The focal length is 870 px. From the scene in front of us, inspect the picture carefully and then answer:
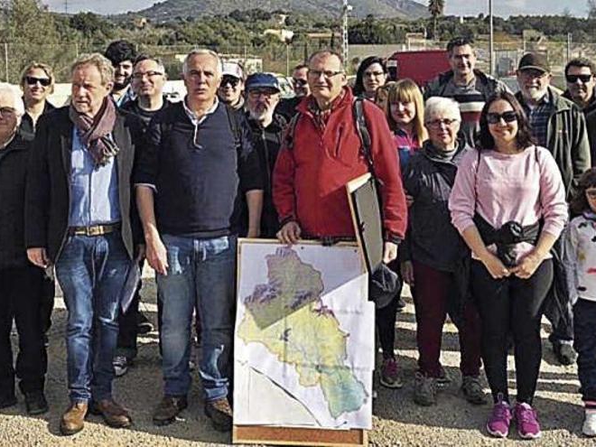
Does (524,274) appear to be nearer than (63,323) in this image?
Yes

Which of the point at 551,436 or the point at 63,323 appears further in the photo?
the point at 63,323

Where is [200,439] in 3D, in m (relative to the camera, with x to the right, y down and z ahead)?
(-0.52, 1.16, 4.67)

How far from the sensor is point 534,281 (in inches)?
178

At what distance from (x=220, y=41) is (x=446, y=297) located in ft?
198

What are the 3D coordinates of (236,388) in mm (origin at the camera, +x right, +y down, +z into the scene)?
(-328, 877, 4607)

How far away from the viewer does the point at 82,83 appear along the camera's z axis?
14.8 feet

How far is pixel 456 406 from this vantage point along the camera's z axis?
5.06 meters

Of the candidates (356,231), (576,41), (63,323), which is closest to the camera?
(356,231)

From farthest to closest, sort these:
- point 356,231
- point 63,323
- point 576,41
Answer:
1. point 576,41
2. point 63,323
3. point 356,231

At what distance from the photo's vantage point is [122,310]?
4.81m

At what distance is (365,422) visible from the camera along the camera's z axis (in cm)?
451

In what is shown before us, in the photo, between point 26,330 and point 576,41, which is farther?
point 576,41

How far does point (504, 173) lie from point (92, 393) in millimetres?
2562

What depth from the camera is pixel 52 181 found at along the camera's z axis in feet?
14.9

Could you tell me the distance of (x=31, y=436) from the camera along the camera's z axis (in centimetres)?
470

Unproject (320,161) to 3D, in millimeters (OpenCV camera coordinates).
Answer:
(113, -318, 4430)

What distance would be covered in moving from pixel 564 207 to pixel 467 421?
1.32 metres

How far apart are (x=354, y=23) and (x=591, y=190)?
248ft

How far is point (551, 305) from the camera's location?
501cm

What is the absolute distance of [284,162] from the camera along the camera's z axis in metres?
4.59

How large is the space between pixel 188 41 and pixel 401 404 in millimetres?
61906

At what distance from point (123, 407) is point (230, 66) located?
2.27 metres
